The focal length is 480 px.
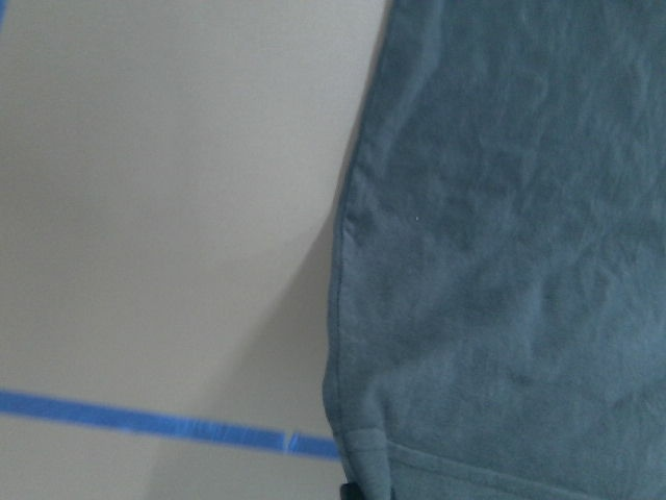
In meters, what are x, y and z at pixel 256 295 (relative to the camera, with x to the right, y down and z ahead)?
(-0.034, 0.019, 0.215)

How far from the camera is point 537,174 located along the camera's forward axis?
248 mm

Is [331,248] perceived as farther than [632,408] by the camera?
No

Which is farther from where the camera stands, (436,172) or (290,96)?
(436,172)

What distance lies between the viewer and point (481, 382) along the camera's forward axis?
0.242m

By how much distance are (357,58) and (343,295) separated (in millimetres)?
107

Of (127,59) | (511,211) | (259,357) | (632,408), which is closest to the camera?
(127,59)

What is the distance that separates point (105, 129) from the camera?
19.3cm

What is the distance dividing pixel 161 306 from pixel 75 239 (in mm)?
43

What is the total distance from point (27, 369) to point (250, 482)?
0.349ft

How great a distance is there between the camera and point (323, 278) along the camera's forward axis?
222 mm

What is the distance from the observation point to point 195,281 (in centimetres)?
20.7

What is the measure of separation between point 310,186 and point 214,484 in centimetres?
14.0

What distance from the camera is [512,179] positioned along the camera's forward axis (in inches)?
9.62

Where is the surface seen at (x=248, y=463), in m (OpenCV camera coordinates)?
(-0.039, 0.096, 0.220)

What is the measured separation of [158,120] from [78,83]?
0.032 meters

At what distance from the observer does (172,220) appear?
0.664ft

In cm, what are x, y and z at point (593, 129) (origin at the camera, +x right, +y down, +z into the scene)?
(13.7, -6.5, 25.5)

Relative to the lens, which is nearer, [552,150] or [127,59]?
[127,59]

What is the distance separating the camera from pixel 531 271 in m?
0.251

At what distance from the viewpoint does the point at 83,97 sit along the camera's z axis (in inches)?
7.46

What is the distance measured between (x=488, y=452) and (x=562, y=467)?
4.7cm

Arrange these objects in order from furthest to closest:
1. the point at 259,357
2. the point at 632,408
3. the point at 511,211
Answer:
the point at 632,408
the point at 511,211
the point at 259,357
